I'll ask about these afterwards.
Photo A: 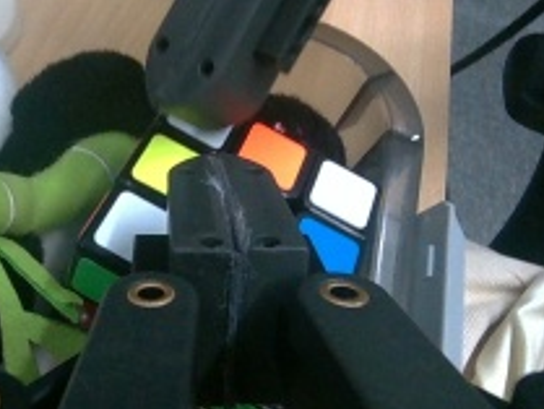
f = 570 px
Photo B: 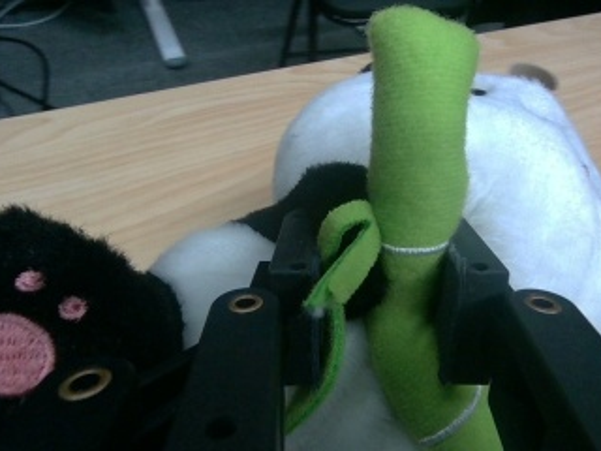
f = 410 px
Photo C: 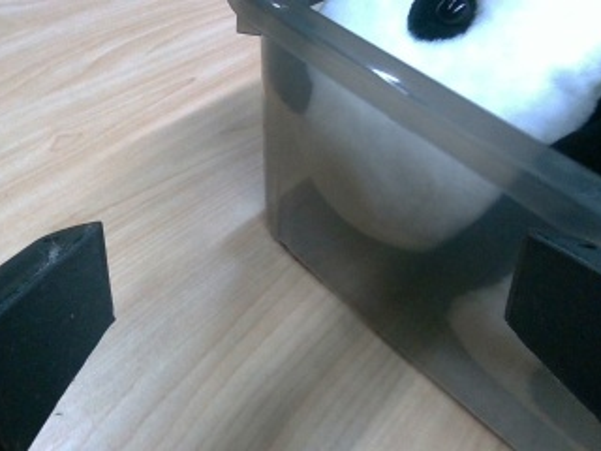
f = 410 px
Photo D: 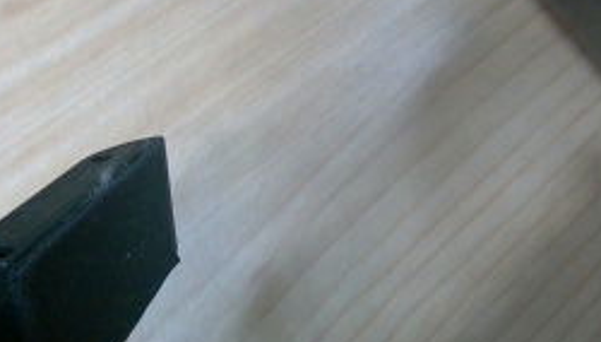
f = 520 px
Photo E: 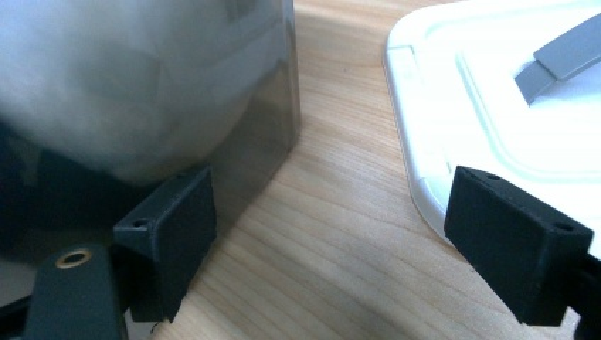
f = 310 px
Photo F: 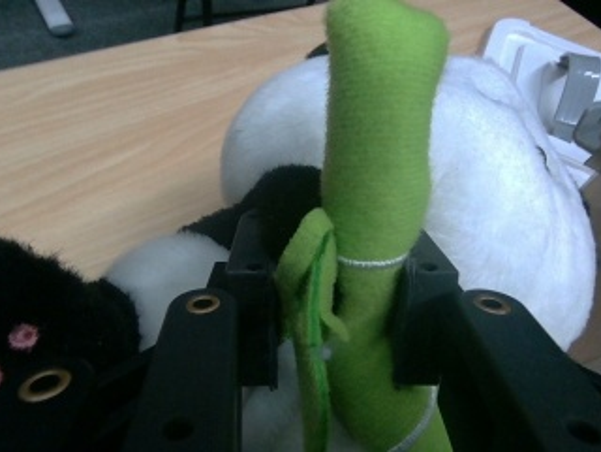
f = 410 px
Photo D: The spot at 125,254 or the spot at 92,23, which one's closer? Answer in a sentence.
Depth-wise, of the spot at 92,23 and the spot at 125,254, the nearer is the spot at 125,254.
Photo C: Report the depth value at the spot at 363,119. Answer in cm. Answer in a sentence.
The distance from the camera to the spot at 363,119 is 11.8 centimeters.
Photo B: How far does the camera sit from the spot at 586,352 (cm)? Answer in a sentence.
The z-distance from the camera to the spot at 586,352 is 5.6 centimeters.
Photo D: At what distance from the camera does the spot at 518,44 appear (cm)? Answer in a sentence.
The camera sees the spot at 518,44 at a depth of 13.6 centimeters.
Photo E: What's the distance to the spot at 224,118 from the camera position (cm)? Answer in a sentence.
The range from the camera to the spot at 224,118 is 9.9 centimeters.
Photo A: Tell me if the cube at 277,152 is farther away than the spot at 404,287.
No.
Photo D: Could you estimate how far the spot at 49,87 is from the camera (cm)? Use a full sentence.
The camera's distance to the spot at 49,87 comes out to 15.0 centimeters.
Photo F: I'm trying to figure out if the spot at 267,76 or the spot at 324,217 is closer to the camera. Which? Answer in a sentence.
Comparing the spot at 267,76 with the spot at 324,217, the nearer to the camera is the spot at 324,217.
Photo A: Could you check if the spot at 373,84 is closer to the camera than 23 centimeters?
Yes.
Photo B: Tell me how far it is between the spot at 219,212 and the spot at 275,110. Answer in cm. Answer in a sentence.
The spot at 219,212 and the spot at 275,110 sit about 11.4 centimeters from each other.
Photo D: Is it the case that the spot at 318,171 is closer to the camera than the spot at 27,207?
No.
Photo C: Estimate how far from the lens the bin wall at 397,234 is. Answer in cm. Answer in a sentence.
The bin wall at 397,234 lies at roughly 15.2 centimeters from the camera.
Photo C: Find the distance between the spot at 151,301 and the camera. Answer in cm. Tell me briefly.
The spot at 151,301 is at a depth of 18.9 centimeters.
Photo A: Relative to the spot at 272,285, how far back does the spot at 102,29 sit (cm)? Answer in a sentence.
Relative to the camera, the spot at 102,29 is deeper than the spot at 272,285 by 10.3 centimeters.
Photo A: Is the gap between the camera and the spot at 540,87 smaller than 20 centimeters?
No.
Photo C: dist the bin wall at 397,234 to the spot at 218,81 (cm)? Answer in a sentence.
A string stretched from the bin wall at 397,234 to the spot at 218,81 would measure 20.1 centimeters.
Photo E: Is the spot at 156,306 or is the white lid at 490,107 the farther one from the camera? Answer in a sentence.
For the spot at 156,306 versus the white lid at 490,107, the deeper object is the white lid at 490,107.
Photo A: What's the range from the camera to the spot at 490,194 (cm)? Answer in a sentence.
The spot at 490,194 has a depth from the camera of 106.3 centimeters.
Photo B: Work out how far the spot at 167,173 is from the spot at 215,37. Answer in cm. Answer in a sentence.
The actual distance between the spot at 167,173 and the spot at 215,37 is close to 137.7 centimeters.
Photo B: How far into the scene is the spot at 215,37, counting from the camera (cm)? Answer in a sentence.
Relative to the camera, the spot at 215,37 sits at a depth of 148.9 centimeters.
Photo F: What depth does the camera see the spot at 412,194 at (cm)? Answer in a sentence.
The range from the camera to the spot at 412,194 is 7.2 centimeters.
